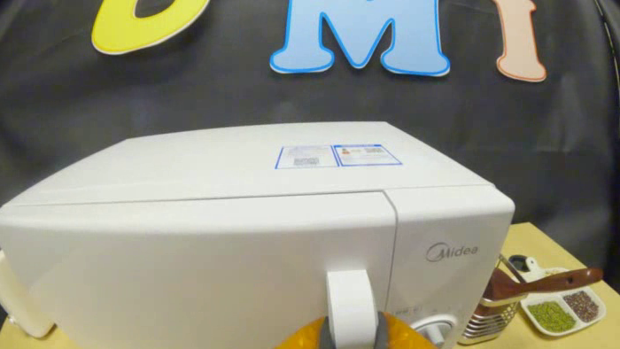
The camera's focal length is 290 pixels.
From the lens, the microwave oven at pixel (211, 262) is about 13.2 centimeters away.
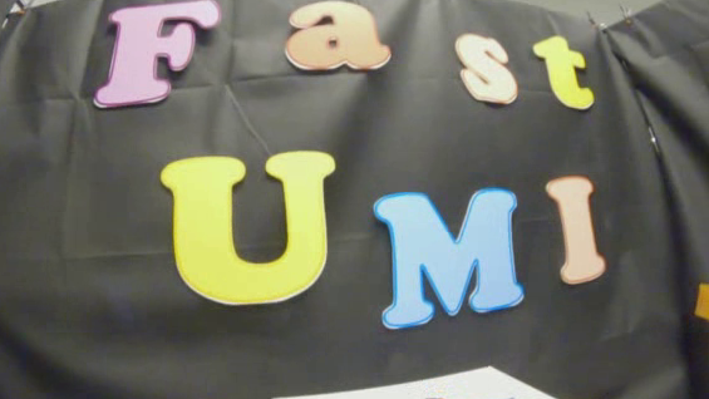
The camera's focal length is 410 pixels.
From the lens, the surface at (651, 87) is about 107.2 centimeters away.
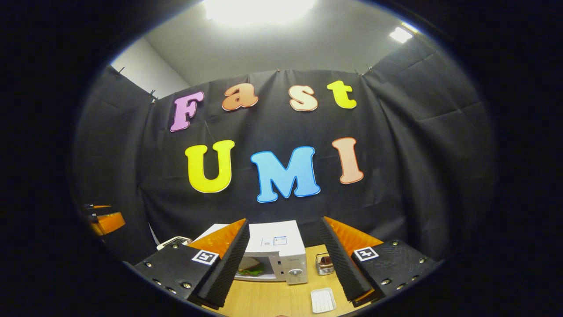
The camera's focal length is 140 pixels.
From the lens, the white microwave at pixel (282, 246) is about 36.6 centimeters away.
